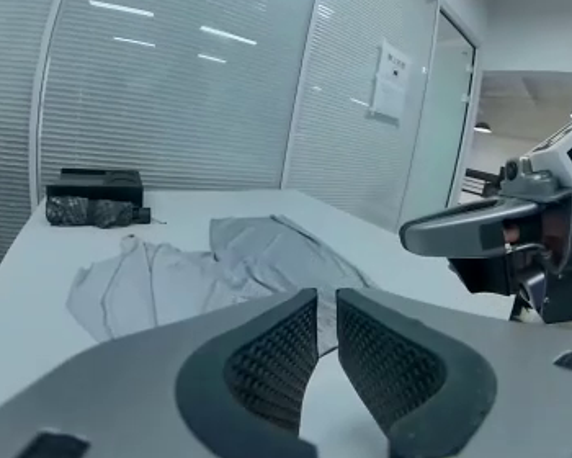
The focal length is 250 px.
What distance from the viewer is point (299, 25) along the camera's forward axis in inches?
35.23

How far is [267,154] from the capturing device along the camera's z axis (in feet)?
3.643

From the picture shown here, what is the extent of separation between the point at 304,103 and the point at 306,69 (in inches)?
6.71

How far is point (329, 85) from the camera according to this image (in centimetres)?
110.7

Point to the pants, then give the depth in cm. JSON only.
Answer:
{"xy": [210, 265], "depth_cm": 49.4}

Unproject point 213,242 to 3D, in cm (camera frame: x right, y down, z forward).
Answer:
(-16.9, 3.5, 58.4)

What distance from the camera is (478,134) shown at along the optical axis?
149.30 inches

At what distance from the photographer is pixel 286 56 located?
3.094ft

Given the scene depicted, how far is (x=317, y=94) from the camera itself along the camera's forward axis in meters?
1.095

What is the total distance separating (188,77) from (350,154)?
949 millimetres

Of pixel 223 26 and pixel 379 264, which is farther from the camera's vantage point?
pixel 223 26

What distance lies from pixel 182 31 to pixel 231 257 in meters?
0.857

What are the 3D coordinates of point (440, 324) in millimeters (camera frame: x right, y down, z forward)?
(44, 30, 64)

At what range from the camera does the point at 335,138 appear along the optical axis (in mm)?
1259

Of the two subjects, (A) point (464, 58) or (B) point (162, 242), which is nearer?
(B) point (162, 242)

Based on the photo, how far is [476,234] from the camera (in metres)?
0.148

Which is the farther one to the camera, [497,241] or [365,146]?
[365,146]

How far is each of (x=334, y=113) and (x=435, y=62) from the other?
1.175m
